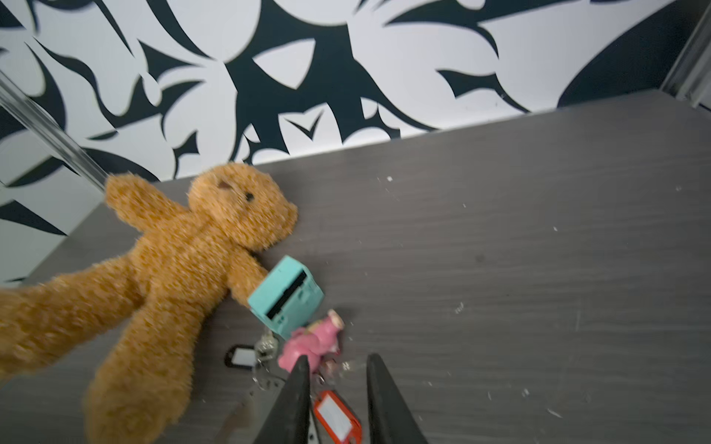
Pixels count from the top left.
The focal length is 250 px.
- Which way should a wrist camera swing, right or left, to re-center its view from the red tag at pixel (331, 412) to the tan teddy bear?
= left
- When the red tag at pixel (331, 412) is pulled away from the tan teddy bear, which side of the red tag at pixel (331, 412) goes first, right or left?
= right
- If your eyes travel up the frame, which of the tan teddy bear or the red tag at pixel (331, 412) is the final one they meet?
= the tan teddy bear
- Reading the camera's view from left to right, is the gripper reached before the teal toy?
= no
